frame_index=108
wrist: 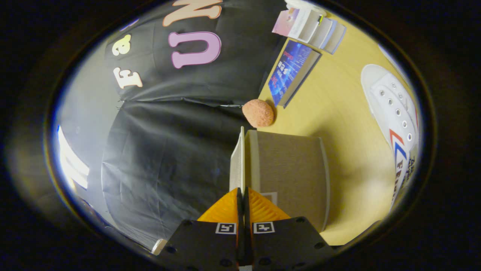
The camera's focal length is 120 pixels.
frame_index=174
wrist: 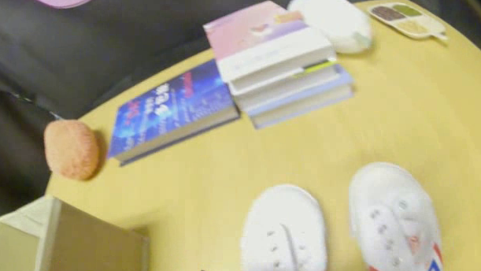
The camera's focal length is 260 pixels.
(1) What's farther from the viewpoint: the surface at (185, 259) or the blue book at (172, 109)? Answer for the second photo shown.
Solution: The blue book at (172, 109)
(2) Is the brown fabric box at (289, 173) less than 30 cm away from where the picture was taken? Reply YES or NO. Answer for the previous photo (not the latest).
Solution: YES
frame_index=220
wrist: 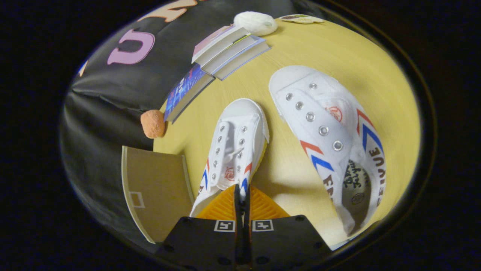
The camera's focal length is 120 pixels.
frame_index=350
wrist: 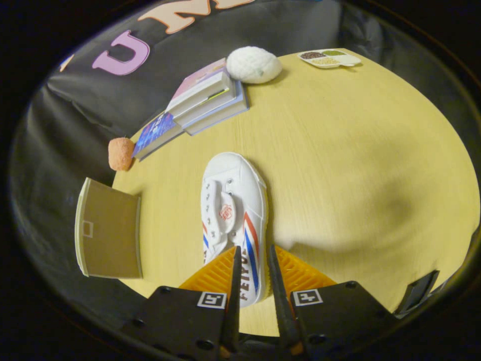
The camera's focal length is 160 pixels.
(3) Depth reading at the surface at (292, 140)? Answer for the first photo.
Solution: About 20.7 cm
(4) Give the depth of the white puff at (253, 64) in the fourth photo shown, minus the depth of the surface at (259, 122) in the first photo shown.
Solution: -20.8 cm
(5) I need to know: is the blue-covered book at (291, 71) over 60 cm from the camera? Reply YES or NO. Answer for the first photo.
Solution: NO
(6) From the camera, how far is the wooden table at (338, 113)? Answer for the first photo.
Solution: About 19.9 cm
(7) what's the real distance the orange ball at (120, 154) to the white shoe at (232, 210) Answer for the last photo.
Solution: About 59.1 cm
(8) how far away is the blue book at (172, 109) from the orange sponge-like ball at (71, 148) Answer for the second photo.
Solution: About 23.8 cm
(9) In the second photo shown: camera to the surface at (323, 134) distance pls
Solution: About 35.5 cm
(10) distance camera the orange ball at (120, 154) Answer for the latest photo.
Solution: About 51.9 cm
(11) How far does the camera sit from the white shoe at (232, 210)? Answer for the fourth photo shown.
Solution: About 19.7 cm
